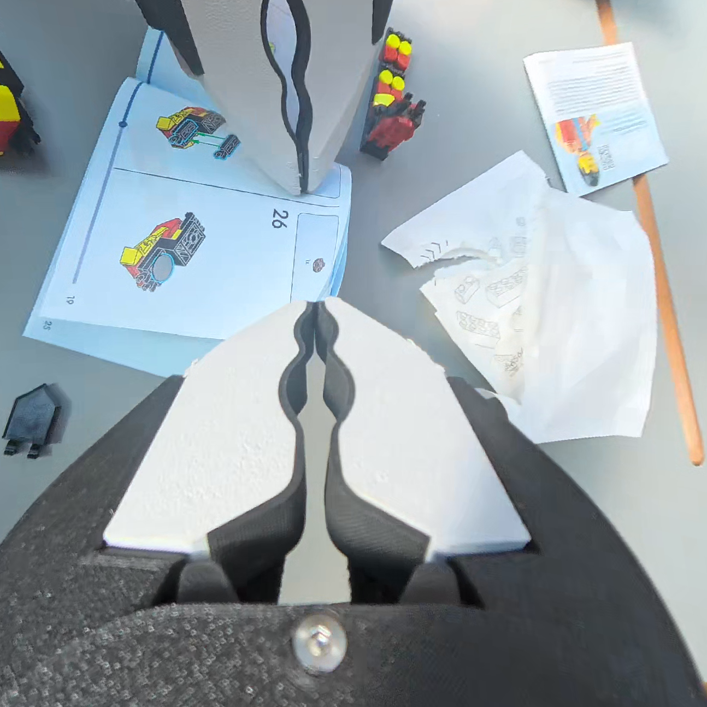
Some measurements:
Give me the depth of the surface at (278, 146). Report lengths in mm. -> 155
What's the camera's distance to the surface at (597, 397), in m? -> 0.256
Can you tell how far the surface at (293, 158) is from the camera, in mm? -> 159
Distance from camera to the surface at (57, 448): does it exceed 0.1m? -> yes
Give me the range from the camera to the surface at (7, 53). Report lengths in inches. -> 6.8
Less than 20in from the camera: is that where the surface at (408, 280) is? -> yes
